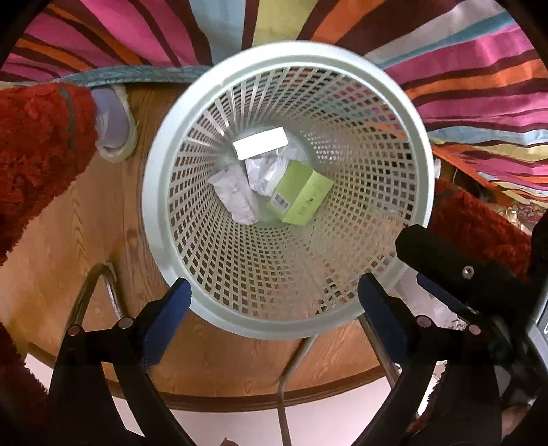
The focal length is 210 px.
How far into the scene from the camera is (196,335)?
0.45 m

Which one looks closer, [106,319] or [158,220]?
[158,220]

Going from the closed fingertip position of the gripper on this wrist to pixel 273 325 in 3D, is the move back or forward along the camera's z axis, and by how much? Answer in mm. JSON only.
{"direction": "forward", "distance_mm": 52}

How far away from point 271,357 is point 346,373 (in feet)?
1.40

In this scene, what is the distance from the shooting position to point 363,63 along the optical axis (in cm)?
10.7

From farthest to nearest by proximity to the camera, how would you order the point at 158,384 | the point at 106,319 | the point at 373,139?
1. the point at 158,384
2. the point at 106,319
3. the point at 373,139

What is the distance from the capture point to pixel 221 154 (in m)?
0.28

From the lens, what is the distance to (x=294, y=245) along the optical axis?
12.02 inches

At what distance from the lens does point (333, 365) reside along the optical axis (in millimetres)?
628

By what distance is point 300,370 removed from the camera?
58.7cm

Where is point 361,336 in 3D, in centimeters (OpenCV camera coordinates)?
(29.9, 38.6, 59.6)

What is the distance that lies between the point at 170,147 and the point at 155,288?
1.249 feet

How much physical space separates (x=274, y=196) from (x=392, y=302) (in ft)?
0.82

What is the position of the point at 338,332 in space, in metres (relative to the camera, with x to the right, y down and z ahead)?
(0.192, 0.326, 0.547)

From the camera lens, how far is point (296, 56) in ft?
0.33

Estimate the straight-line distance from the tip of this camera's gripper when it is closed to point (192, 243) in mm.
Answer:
84

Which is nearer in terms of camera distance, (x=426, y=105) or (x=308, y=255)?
(x=426, y=105)

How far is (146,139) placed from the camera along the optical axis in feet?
0.94

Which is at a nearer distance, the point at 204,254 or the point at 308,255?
the point at 204,254

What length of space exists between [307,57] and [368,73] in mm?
47

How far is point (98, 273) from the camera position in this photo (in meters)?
0.28

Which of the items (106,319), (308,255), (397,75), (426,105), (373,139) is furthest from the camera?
(106,319)

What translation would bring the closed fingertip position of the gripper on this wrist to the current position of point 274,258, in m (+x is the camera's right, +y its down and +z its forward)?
(0.001, 0.013, 0.155)

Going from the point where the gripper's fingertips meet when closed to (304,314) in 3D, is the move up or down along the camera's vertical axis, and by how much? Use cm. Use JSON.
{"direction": "down", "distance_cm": 6.0}

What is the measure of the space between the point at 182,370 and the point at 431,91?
78.8 centimetres

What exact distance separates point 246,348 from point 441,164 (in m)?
0.72

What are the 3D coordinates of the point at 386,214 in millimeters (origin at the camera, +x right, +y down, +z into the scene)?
(129, -10, 217)
